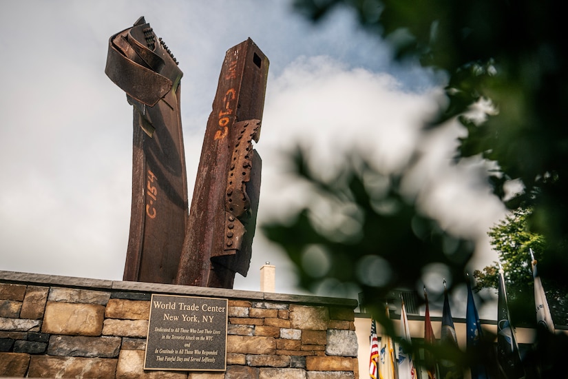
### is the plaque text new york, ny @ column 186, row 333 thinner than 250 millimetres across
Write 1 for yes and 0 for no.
0

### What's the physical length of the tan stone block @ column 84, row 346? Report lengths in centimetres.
Approximately 40.4 centimetres.

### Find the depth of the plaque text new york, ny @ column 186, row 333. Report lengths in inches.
Roughly 170.1 inches.

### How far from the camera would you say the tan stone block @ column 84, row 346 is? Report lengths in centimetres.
The tan stone block @ column 84, row 346 sits about 407.8 centimetres away.

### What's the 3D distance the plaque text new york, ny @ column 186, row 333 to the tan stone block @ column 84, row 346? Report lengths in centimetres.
About 60.2 centimetres.

